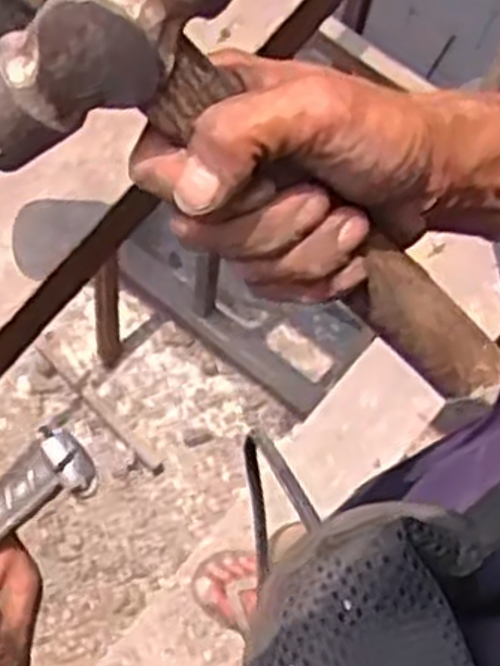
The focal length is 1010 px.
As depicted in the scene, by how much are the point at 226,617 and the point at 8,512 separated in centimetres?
119.7

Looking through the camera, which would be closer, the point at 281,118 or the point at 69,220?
the point at 281,118

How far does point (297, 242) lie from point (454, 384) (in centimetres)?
11.2

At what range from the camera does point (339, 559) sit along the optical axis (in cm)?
27.5

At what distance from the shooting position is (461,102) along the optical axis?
15.03 inches

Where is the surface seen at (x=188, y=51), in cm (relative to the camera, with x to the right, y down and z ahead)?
(-2.0, -9.3, 33.3)

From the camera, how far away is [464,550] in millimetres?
291

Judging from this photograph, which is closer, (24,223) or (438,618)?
(438,618)

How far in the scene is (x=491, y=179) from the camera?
39.5cm

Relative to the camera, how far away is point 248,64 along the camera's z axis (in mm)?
365

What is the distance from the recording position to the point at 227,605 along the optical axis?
1.406 m

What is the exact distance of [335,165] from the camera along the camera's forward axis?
0.343 meters

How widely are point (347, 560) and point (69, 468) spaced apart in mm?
85

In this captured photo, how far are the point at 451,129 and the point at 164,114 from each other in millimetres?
108

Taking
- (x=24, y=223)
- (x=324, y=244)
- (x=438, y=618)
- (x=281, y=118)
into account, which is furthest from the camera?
(x=24, y=223)

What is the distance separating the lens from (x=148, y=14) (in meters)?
0.306

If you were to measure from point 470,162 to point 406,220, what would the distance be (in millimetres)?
32

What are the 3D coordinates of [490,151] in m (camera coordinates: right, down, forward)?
(0.090, -0.068, 0.389)

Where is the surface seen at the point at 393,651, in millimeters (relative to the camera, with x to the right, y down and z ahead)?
(37, 83, 268)

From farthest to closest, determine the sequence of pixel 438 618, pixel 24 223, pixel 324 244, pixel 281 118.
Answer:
pixel 24 223 > pixel 324 244 > pixel 281 118 > pixel 438 618

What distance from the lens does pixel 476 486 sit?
39.9 centimetres
